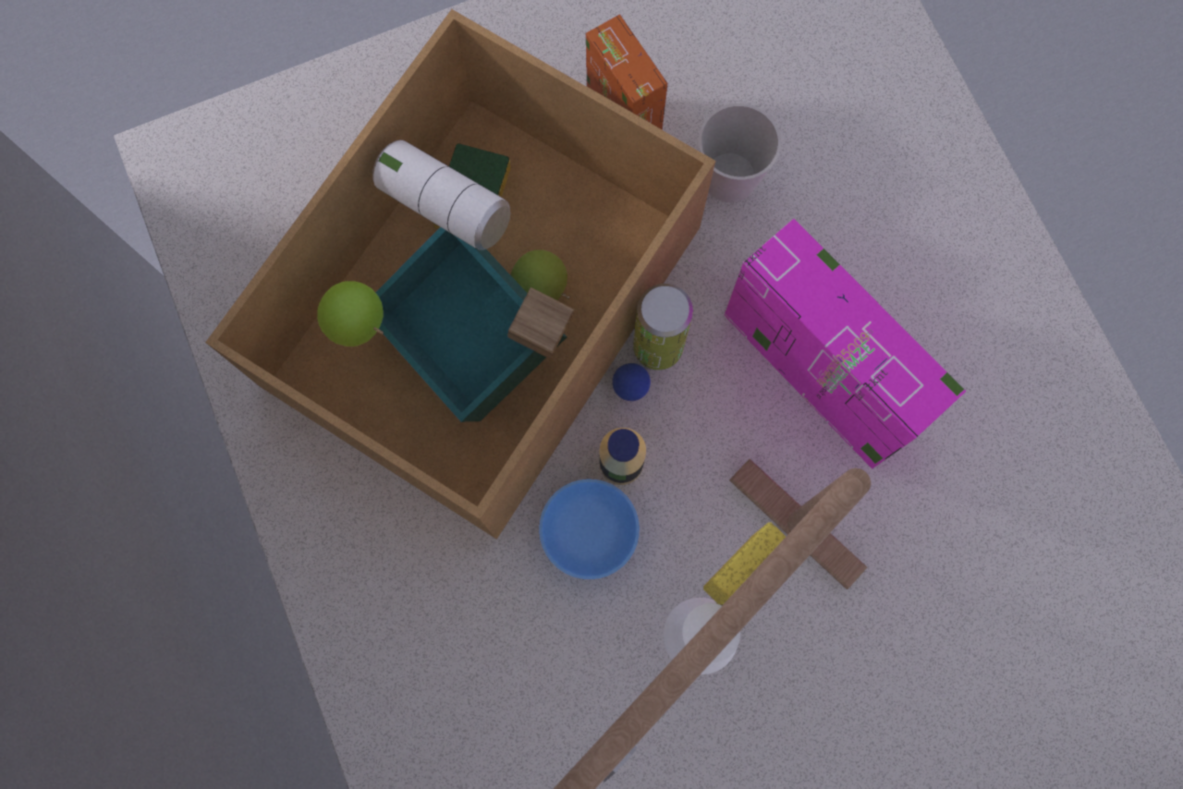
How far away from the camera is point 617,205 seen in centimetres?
124.0

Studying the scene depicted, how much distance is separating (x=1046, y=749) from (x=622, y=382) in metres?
0.549

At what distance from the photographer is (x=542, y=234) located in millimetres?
1233

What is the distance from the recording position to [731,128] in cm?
120.9

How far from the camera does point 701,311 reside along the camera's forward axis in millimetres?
1215

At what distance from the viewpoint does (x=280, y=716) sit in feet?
4.336

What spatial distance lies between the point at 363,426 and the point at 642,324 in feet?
1.055

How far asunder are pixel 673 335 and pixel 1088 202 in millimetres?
1447

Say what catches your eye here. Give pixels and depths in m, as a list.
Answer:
- ball [631,382]: 1.157 m
- bowl [589,528]: 1.158 m

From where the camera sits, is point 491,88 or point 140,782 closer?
point 140,782

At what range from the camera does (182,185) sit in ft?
4.105

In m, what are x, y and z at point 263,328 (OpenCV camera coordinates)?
(-0.319, -0.064, 1.109)

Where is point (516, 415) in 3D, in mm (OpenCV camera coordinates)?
(-79, 22, 1187)

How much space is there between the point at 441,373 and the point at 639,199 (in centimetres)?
29.2

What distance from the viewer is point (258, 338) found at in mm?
1110

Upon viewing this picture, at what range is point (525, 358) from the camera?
1097 mm

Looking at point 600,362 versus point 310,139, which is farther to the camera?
point 310,139

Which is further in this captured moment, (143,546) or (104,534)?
(143,546)
